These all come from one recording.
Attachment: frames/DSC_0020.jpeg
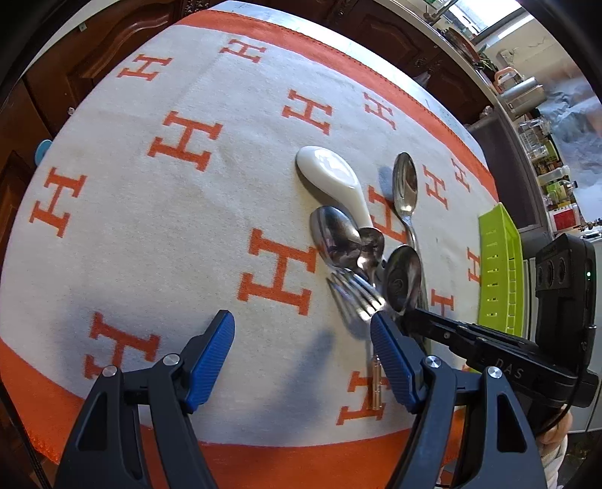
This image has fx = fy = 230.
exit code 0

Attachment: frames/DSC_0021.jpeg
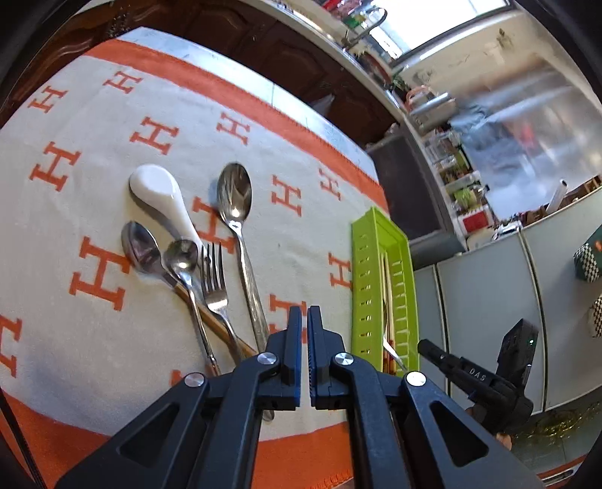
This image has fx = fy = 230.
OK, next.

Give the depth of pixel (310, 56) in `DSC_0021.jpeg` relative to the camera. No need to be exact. roughly 25 inches
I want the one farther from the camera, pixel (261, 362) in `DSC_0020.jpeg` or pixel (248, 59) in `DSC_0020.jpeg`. pixel (248, 59) in `DSC_0020.jpeg`
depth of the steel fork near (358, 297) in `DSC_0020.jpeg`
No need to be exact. roughly 6 inches
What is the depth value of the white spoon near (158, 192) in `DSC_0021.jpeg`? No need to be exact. roughly 6 inches
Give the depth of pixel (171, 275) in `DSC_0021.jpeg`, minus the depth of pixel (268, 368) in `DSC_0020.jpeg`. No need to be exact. 1 inch
